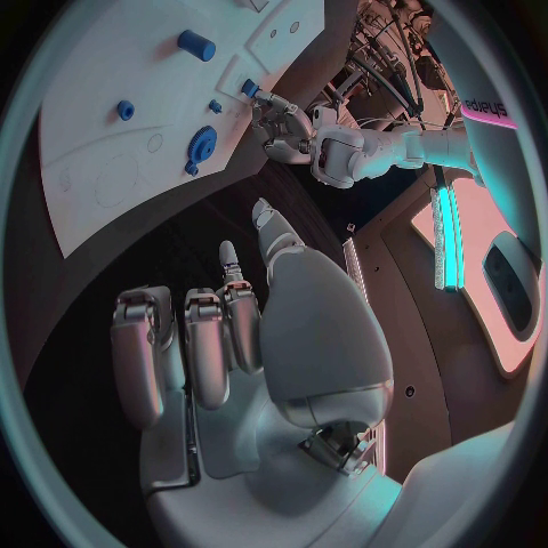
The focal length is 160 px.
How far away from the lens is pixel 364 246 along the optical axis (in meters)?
2.21

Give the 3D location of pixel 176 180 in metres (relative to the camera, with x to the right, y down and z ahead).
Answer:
(-0.174, -0.139, 0.238)

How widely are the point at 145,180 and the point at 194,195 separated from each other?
0.20 meters

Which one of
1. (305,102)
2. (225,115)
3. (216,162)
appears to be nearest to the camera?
(225,115)

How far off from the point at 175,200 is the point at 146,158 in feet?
0.53

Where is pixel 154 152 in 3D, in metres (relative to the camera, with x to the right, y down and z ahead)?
(-0.153, -0.129, 0.147)

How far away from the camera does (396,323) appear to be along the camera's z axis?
122.9 cm

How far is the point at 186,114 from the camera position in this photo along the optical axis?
149 millimetres

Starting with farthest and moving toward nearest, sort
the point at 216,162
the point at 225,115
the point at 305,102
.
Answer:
1. the point at 305,102
2. the point at 216,162
3. the point at 225,115

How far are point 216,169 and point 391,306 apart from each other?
1865 mm

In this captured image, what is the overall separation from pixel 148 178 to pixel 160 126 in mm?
70

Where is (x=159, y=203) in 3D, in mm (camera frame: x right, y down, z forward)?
(-218, -110, 247)

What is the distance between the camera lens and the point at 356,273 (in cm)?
205.6

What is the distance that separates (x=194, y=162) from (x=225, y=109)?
0.309 ft

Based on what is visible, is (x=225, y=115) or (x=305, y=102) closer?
(x=225, y=115)

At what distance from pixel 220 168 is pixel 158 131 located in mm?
257

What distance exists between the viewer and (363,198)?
230.5 centimetres

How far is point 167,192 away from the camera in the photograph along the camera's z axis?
0.820 feet

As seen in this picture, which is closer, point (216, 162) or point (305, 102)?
point (216, 162)

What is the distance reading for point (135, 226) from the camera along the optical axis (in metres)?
0.21

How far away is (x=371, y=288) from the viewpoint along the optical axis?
5.619 feet

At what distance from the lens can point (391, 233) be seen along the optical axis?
189.0 cm
